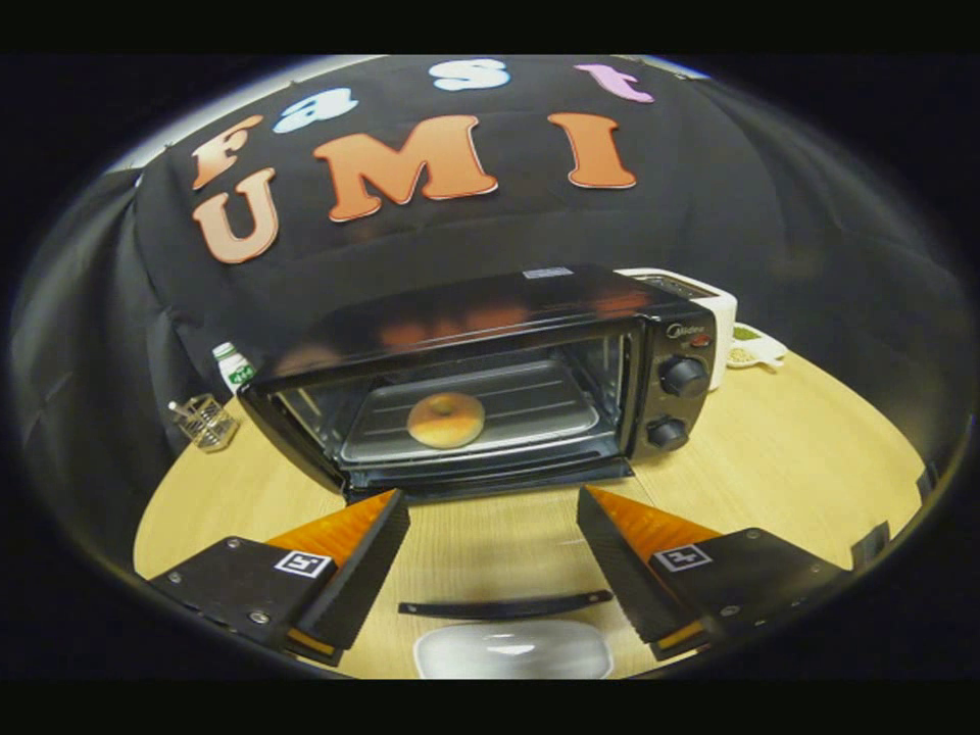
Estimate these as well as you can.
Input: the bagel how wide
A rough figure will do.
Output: 7 centimetres
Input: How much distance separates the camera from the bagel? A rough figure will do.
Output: 29 centimetres
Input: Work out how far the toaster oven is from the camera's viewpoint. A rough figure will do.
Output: 40 centimetres
